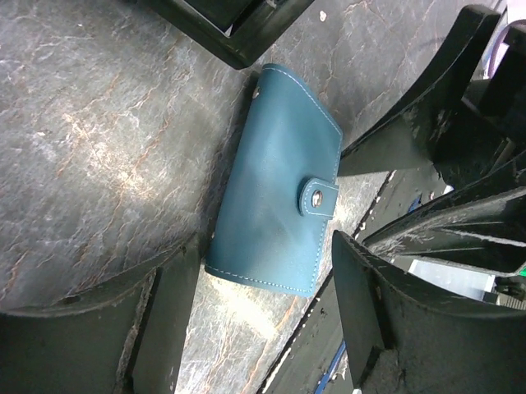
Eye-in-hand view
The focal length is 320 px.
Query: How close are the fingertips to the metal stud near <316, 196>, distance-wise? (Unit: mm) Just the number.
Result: 44
